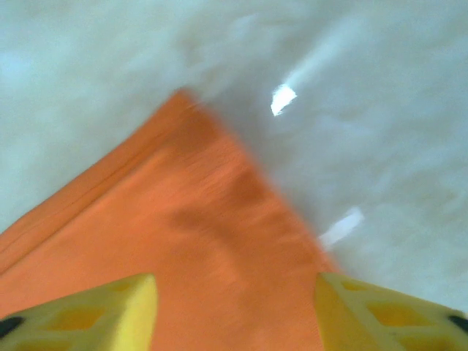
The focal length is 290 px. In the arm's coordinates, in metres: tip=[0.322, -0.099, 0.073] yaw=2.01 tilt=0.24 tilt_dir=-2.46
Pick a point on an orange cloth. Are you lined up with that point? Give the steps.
Orange cloth: at (176, 206)
Spot straight below the gripper: (241, 218)
Offset right in the picture ≈ -0.036 m
Offset up in the picture ≈ 0.007 m
Picture right, in the arm's axes = (cos(yaw), sin(yaw)) = (cos(2.01), sin(2.01)) = (-0.425, 0.905)
Picture up, in the arm's axes = (-sin(yaw), cos(yaw)) = (-0.905, -0.425)
Move = offset right × picture right + offset up × picture up = -0.036 × (-0.425, 0.905) + 0.007 × (-0.905, -0.425) = (0.009, -0.036) m
New position = tip + move = (0.322, -0.099) + (0.009, -0.036) = (0.331, -0.135) m
Distance to move = √(0.009² + (-0.036)²) = 0.037 m
Lined up (within 0.02 m)? 0.037 ≥ 0.02, so no
